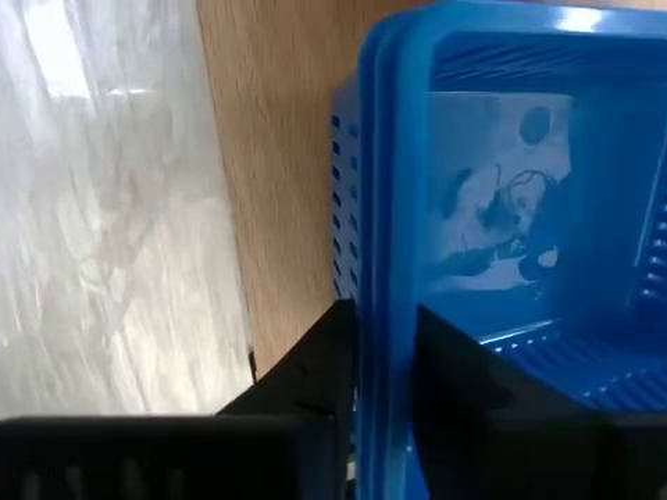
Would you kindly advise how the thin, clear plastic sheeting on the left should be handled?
Lift it gently from one edge so that it doesn't tear or snag.
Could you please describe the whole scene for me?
A dark gripper is closed around the rim of what looks like a stack of blue plastic baskets on a wood-grain surface. To the left lies some shiny, clear plastic wrapping. The baskets have slotted sides, and the inside wall shows a blurry reflection.
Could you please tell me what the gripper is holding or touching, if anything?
The rim of a blue plastic basket
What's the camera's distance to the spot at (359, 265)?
~0.085 metres
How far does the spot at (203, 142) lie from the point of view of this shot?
~0.181 metres
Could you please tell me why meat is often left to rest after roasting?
Resting helps the meat keep more of its juices when it is sliced.
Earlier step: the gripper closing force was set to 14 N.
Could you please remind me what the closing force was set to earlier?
14 N
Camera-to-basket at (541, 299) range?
~0.224 metres
